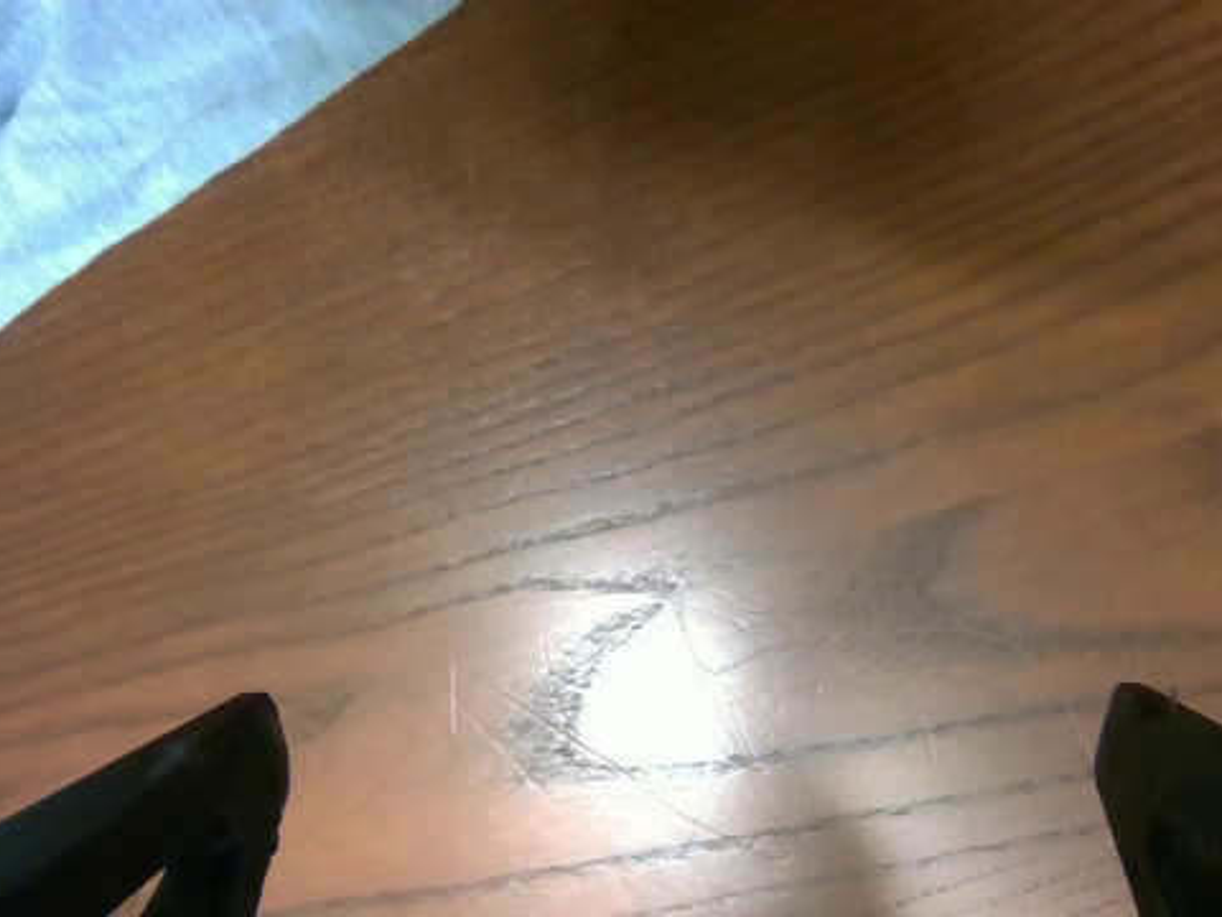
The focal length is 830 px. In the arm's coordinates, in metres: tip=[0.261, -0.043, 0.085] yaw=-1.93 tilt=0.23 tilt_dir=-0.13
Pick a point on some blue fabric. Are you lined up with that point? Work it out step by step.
Blue fabric: pixel (67, 105)
Where the gripper would land: (709, 517)
Gap right in the image: about -0.141 m
Gap up in the image: about 0.091 m
Image right, in the arm's axes = (cos(yaw), sin(yaw)) = (cos(-1.93), sin(-1.93)) = (-0.352, -0.936)
Image up, in the arm's axes = (-sin(yaw), cos(yaw)) = (0.936, -0.352)
Move = gap right * image right + gap up * image up = -0.141 * (-0.352, -0.936) + 0.091 * (0.936, -0.352) = (0.135, 0.100) m
New position = tip + move = (0.261, -0.043) + (0.135, 0.100) = (0.396, 0.057) m
Length of the move = sqrt(0.135^2 + 0.100^2) = 0.168 m
Lined up (within 0.02 m)? 0.168 >= 0.02, so no
